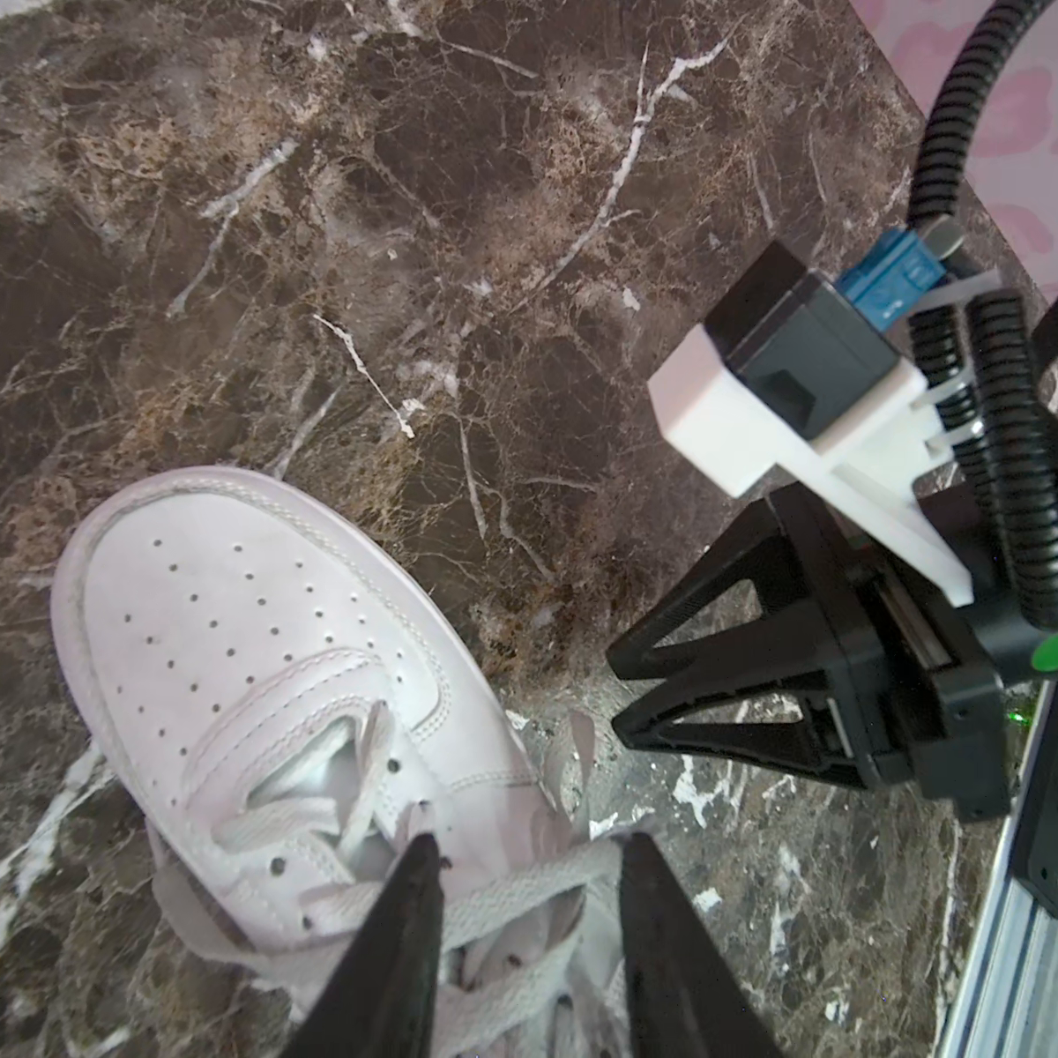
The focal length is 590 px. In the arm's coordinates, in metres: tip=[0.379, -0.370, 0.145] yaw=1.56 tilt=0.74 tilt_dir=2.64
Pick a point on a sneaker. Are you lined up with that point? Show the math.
Sneaker: pixel (289, 707)
Going straight down, the gripper lands at: (420, 780)
Gap right in the image: about -0.032 m
Gap up in the image: about 0.019 m
Image right, in the arm's axes = (cos(yaw), sin(yaw)) = (cos(1.56), sin(1.56)) = (0.011, 1.000)
Image up, in the arm's axes = (-sin(yaw), cos(yaw)) = (-1.000, 0.011)
Move = gap right * image right + gap up * image up = -0.032 * (0.011, 1.000) + 0.019 * (-1.000, 0.011) = (-0.019, -0.032) m
Goal = tip + move = (0.379, -0.370) + (-0.019, -0.032) = (0.360, -0.402) m
Length of the move = sqrt((-0.019)^2 + (-0.032)^2) = 0.037 m
Lined up (within 0.02 m)? 0.037 >= 0.02, so no
